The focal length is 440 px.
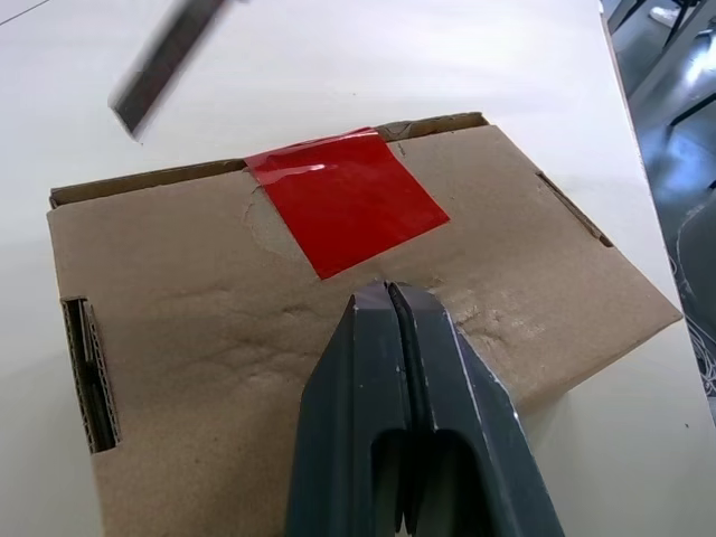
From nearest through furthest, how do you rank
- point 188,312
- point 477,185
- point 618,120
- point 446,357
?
1. point 446,357
2. point 188,312
3. point 477,185
4. point 618,120

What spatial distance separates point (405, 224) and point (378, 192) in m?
0.013

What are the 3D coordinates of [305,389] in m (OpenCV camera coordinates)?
(-0.009, 0.020, 0.075)

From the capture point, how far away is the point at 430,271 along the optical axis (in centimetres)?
11.4

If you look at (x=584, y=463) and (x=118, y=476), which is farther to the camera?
(x=584, y=463)

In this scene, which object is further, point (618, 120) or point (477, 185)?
point (618, 120)

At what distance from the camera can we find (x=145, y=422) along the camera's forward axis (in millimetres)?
82

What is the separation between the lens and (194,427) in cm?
8.3

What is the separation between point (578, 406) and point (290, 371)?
0.104 m

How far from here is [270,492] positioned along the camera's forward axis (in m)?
0.078

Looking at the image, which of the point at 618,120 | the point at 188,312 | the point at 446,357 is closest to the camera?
the point at 446,357

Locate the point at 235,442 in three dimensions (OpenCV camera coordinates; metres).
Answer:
(-0.023, 0.032, 0.082)

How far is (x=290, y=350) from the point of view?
0.095 metres

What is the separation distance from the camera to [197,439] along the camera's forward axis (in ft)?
0.267

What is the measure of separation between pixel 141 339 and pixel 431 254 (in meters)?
0.072

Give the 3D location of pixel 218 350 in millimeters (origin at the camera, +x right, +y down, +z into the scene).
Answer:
(-29, 17, 93)

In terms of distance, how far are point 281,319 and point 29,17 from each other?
0.267 meters

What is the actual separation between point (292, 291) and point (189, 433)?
0.038 m

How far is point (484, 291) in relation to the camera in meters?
0.113

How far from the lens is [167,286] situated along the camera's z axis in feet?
0.327

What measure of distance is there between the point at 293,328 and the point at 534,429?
0.088 metres

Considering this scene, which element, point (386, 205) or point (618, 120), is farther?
point (618, 120)

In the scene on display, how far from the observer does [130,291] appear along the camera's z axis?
0.320ft
